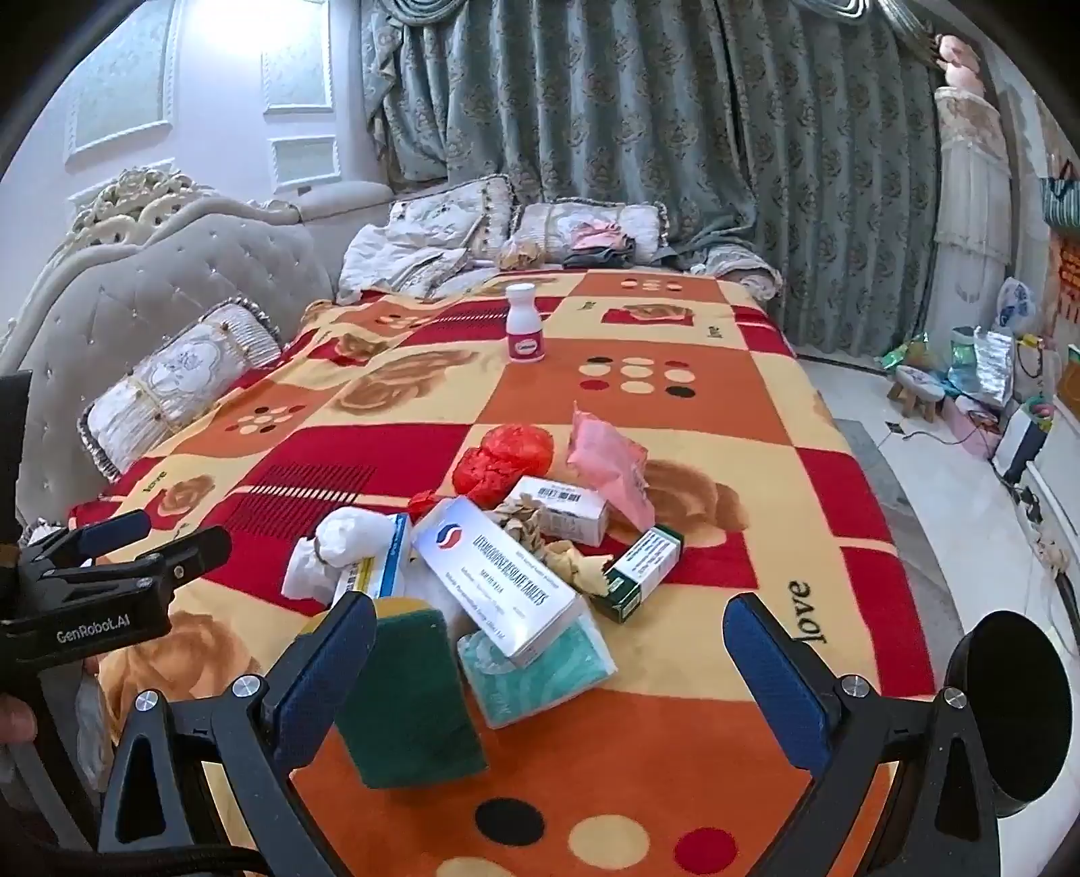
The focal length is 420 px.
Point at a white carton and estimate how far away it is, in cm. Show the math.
Position in the image: (511, 595)
Opposite edges: (464, 609), (524, 549)
Size in the image = √((524 - 464)² + (609 - 549)²) = 85 px
Actual size ≈ 4.4 cm
Distance = focal length · actual size / size in the image = 420 · 4.4 / 85 = 21.7 cm
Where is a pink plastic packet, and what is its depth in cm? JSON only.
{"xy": [605, 458], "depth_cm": 28.0}
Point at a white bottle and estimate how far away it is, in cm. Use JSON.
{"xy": [523, 321], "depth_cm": 53.0}
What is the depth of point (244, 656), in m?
0.227
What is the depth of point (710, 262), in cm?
131.3
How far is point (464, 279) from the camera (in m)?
1.490
